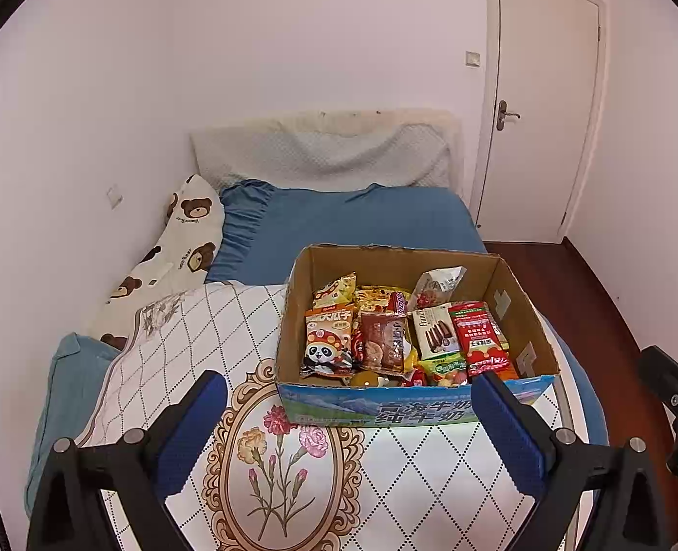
Checking the panda packet @ (327, 343) against the padded headboard @ (326, 153), the one with less depth is the panda packet.
Looking at the bear-print pillow @ (185, 241) and the brown cookie packet @ (383, 341), what sits nearer the lens is the brown cookie packet.
Relative to the camera, the blue sheet @ (360, 221) is deeper than the white quilted mat @ (409, 504) by 1.11 m.
The distance from the camera to the point at (193, 62) is 1.23 m.
Of the point at (240, 96) and the red packet @ (482, 341), the shallower in depth is the red packet @ (482, 341).
From the look of it, the point at (274, 208) is 1.51 m from the camera.
In this photo, of the point at (129, 251) and the point at (548, 122), the one closer to the camera is the point at (129, 251).
The straight-line distance between the point at (193, 62) and the brown cookie packet @ (383, 341) is 1.78 m.
